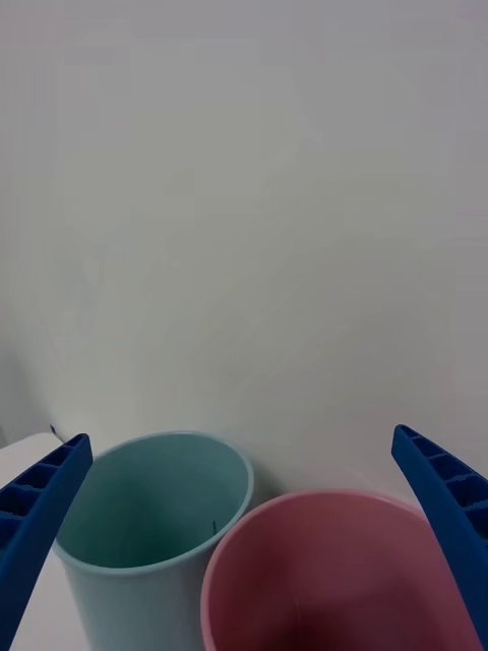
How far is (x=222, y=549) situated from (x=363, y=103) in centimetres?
29.1

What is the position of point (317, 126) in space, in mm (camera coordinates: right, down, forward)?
(49, -128, 251)

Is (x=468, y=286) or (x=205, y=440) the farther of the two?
(x=205, y=440)

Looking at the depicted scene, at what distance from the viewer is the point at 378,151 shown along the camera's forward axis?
23.0cm

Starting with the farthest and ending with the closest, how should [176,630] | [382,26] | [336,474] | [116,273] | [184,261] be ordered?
[116,273] → [184,261] → [336,474] → [176,630] → [382,26]

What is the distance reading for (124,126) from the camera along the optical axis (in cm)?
38.9

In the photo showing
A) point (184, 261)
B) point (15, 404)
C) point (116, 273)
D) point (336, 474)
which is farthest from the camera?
point (15, 404)

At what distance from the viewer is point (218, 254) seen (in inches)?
13.66

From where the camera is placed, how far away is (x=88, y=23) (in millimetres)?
385

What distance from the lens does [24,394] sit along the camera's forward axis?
3.129 ft

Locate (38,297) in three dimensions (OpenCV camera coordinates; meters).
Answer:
(-0.355, -0.055, 0.700)

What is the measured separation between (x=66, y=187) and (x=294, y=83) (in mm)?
363

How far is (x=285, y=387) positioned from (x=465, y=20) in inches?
10.00

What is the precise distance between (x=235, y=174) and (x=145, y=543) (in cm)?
35.9

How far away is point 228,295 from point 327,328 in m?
0.10

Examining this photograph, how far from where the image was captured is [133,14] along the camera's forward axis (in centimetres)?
33.8

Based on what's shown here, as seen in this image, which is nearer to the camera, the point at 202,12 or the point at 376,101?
the point at 376,101

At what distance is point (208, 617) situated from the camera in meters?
0.22

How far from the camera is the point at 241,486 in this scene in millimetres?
350

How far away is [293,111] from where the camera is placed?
260 millimetres

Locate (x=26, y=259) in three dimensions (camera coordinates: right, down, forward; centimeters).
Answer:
(-36.9, -11.9, 68.8)

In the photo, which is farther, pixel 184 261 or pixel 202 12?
pixel 184 261

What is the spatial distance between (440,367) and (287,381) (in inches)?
4.92
